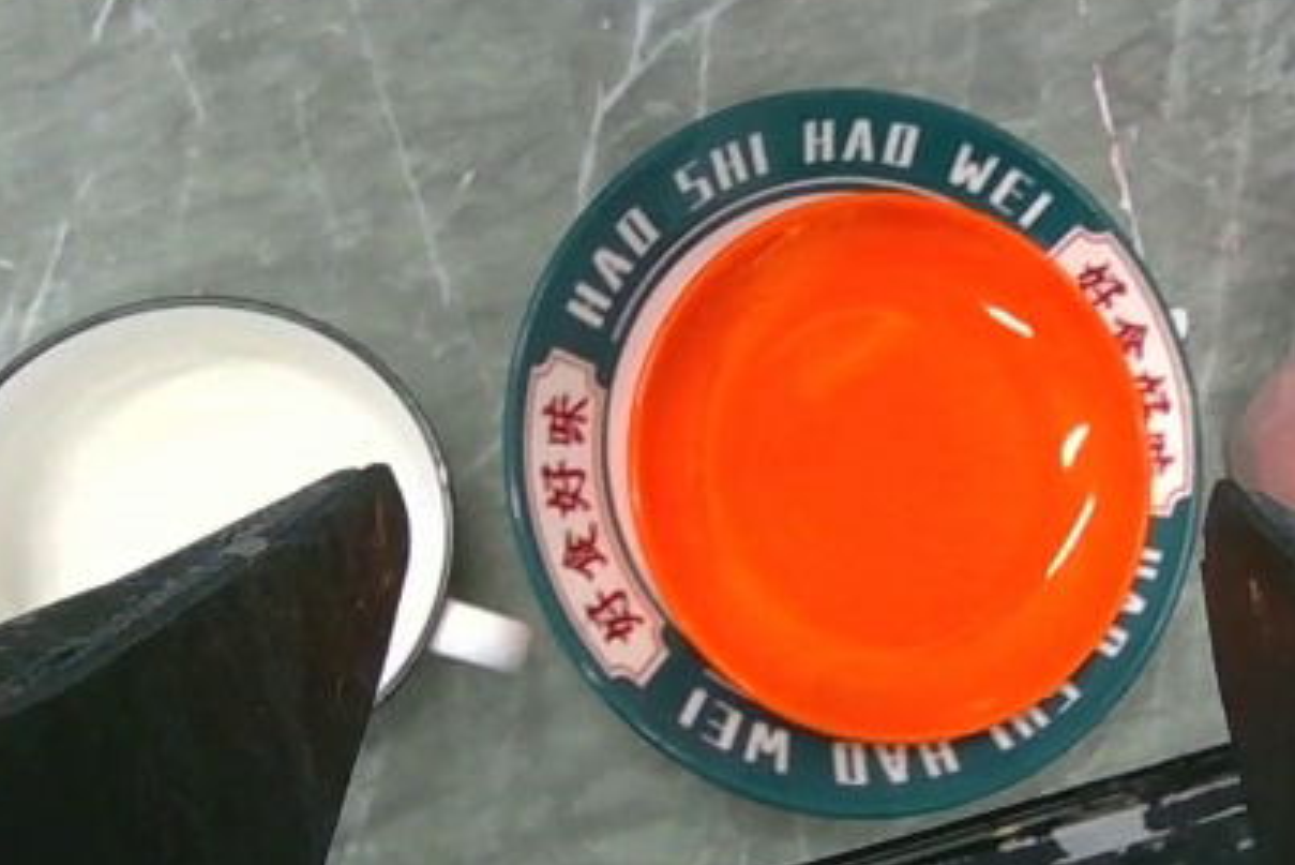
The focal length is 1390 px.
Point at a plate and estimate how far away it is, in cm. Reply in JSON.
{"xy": [788, 146], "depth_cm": 39.6}
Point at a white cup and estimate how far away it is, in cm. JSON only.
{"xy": [175, 409], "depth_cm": 31.8}
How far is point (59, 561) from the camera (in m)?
0.32
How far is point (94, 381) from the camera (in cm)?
30.7
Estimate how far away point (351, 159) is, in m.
0.38
